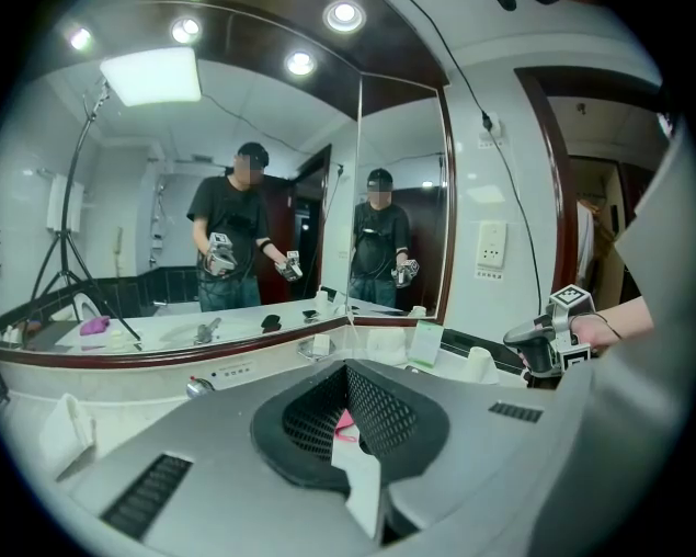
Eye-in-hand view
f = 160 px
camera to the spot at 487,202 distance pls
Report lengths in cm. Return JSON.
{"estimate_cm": 44.3}
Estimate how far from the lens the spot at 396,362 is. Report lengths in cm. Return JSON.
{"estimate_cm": 50.7}
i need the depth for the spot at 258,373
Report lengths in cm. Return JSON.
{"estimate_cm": 37.5}
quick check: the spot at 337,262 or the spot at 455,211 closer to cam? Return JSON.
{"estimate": "spot at 455,211"}
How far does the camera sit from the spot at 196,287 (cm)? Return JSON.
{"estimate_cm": 170.0}
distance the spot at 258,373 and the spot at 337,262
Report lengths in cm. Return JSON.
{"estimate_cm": 78.9}
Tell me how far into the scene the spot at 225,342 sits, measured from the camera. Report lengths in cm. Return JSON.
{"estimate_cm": 31.9}
